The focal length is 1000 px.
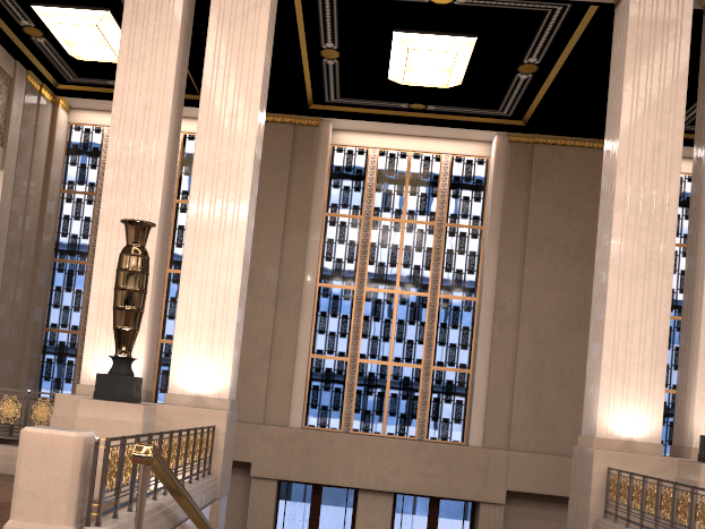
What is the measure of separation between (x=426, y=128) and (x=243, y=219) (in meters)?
7.89

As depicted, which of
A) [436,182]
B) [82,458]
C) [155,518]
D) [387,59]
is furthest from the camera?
[436,182]

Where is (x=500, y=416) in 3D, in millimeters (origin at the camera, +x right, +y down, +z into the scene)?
(2610, 2688, 17734)

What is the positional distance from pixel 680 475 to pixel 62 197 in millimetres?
12976

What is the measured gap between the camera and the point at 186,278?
37.0 ft

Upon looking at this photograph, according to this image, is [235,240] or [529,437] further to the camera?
[529,437]

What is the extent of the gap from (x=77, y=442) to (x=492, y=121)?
13581 mm

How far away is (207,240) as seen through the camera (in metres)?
11.3

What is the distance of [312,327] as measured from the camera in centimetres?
1854

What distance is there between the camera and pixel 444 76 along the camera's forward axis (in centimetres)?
1559

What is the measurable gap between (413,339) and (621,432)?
25.3 ft

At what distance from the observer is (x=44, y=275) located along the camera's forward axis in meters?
18.4

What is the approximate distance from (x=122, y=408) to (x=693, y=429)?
20.2ft

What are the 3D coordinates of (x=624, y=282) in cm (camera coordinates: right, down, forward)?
(299, 21, 1129)

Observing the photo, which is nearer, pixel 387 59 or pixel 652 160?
pixel 652 160

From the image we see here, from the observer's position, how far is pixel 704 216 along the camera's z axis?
11545mm

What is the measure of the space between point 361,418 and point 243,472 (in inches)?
93.8

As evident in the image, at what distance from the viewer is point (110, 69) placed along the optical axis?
56.4ft

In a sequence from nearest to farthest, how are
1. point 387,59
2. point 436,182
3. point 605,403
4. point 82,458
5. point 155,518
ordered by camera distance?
point 82,458 < point 155,518 < point 605,403 < point 387,59 < point 436,182

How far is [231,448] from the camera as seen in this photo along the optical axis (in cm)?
1144

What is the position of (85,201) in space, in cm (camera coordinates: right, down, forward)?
(-512, -122, 1891)

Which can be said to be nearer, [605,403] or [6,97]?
[605,403]

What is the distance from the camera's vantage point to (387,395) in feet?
60.3
